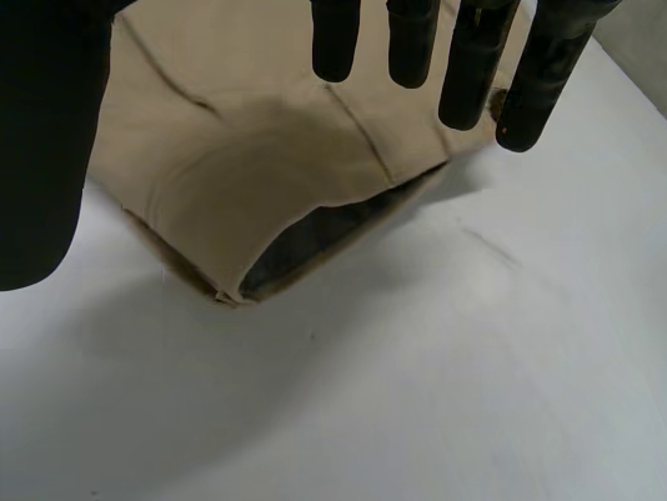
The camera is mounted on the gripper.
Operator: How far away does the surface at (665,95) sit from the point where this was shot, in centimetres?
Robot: About 62.7 centimetres.
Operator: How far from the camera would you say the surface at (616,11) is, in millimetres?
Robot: It's roughly 643 millimetres from the lens.
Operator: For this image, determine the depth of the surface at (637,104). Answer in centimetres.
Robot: The surface at (637,104) sits about 59.3 centimetres away.
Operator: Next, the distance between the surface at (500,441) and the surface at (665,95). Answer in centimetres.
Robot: Best guess: 61.2 centimetres.
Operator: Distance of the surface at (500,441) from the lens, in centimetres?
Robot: Approximately 20.6 centimetres.
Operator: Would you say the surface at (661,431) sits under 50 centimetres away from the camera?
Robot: yep
